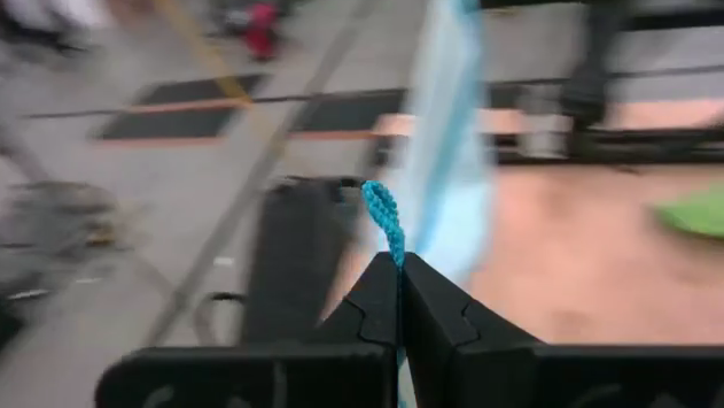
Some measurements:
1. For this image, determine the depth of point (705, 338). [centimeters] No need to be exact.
It's roughly 42 centimeters from the lens.
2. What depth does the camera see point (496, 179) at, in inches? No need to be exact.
Depth: 26 inches.
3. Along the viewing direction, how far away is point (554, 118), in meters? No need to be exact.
0.70 meters or so.
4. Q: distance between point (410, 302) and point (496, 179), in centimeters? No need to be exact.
Just about 63 centimeters.
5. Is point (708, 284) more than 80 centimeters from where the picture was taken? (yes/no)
No
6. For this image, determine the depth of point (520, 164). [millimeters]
The depth is 677 millimeters.
